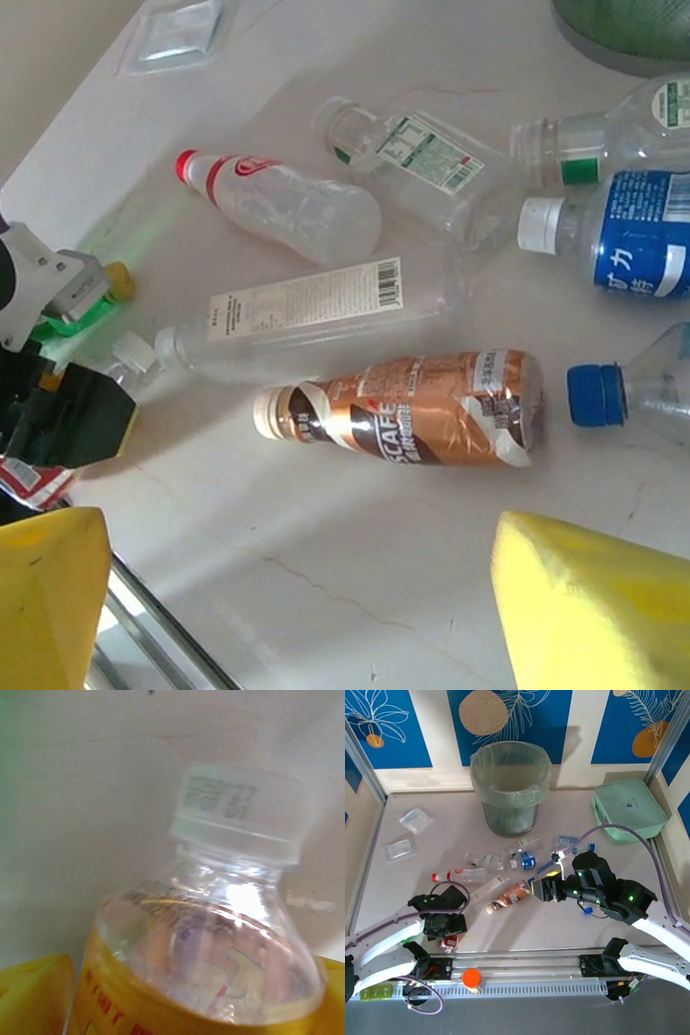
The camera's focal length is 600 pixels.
What planar move lines the claw up with the bin near (x=676, y=9), no forward motion? Give it in cm. A rough figure will do. -> Move 21 centimetres to the right and 8 centimetres up.
How far ahead along the tool axis is the bin near (x=676, y=9) from the TCP? Give it in cm. A rough figure will do. -> The bin near (x=676, y=9): 31 centimetres.
